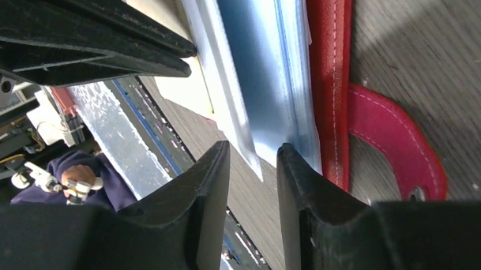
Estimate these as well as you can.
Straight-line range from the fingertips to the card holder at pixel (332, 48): 6.2 cm.
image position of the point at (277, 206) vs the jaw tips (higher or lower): Lower.
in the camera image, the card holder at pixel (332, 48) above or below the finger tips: Above.
